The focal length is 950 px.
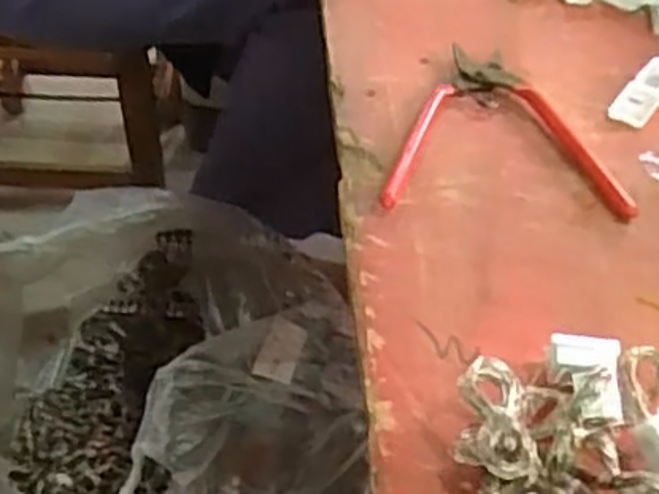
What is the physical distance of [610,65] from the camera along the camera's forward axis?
1.858 feet

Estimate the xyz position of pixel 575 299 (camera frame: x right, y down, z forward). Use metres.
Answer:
(0.111, 0.024, 0.433)

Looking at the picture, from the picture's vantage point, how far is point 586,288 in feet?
1.441

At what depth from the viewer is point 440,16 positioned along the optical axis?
609 millimetres

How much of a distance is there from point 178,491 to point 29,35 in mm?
612

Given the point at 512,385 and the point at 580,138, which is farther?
the point at 580,138

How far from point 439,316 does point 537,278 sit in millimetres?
55

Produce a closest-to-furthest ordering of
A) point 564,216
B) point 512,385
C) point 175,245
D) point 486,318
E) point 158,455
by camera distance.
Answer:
1. point 512,385
2. point 486,318
3. point 564,216
4. point 158,455
5. point 175,245

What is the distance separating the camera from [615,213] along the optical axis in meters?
0.474

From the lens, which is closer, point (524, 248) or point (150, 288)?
point (524, 248)

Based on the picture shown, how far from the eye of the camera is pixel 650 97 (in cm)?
53.7

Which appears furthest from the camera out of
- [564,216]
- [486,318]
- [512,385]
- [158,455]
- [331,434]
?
[331,434]

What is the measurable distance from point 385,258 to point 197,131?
996 millimetres

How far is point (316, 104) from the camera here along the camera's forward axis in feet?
3.370

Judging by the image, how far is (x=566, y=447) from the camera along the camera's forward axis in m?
0.341

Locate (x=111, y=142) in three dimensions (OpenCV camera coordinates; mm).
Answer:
(-321, -154, 1407)

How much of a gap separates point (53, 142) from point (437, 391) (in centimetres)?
117.9

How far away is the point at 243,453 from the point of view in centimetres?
75.3

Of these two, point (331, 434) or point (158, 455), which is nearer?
point (158, 455)

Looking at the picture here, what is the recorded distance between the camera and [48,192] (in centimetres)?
125.6

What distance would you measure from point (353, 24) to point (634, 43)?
171 millimetres

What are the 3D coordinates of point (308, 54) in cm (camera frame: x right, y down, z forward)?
(-2.1, -19.3, 97.2)

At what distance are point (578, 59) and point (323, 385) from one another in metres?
0.348
